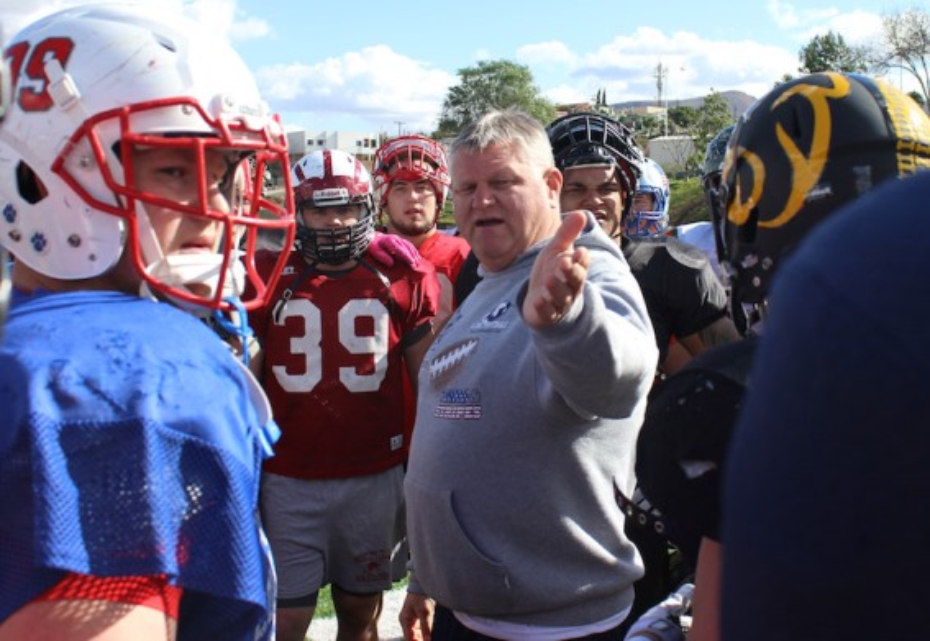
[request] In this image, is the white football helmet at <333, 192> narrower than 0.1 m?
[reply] no
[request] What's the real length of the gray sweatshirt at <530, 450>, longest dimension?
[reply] 0.71 m
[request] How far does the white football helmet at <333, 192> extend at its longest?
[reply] 0.29 m
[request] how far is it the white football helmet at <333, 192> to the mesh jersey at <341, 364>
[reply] 0.46 m
